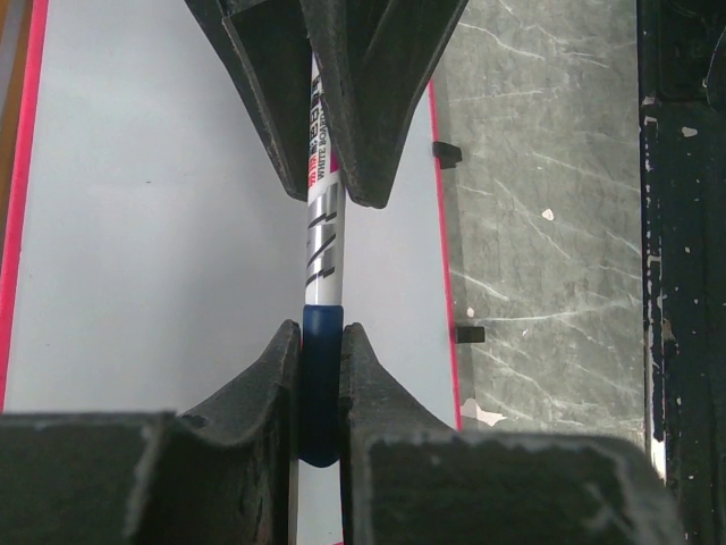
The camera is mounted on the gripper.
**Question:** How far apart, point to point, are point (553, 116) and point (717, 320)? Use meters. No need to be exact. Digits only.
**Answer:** 0.21

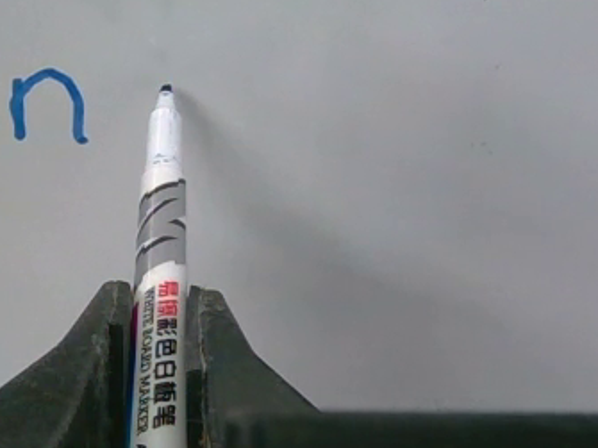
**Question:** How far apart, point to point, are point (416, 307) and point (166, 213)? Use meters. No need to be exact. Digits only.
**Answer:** 0.13

